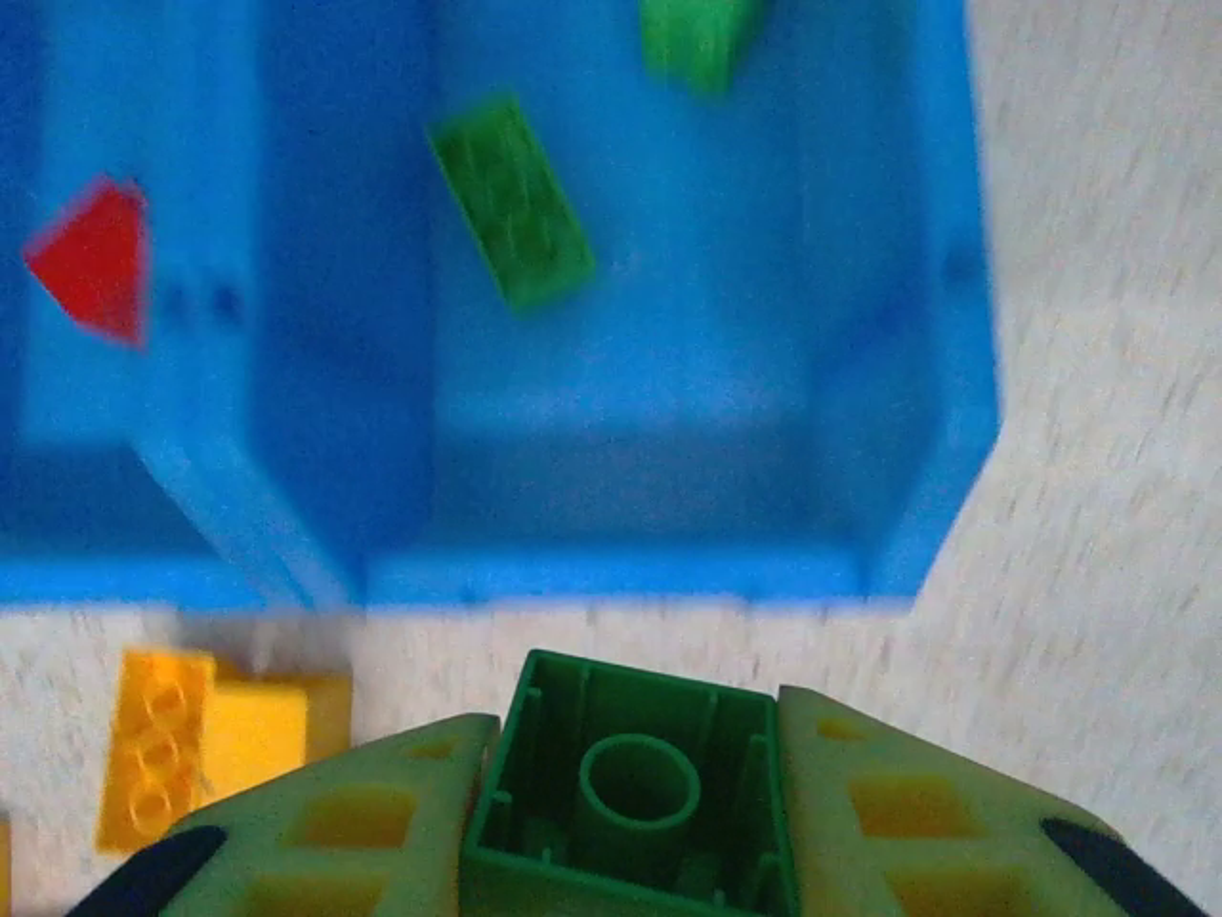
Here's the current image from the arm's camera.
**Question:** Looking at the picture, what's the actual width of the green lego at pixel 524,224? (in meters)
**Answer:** Maybe 0.031 m.

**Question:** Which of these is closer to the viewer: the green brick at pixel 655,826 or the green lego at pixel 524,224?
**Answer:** Should be the green brick.

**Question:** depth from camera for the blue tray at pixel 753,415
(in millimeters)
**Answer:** Roughly 244 mm.

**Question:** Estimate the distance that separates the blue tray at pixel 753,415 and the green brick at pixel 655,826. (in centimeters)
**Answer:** About 18.6 cm.

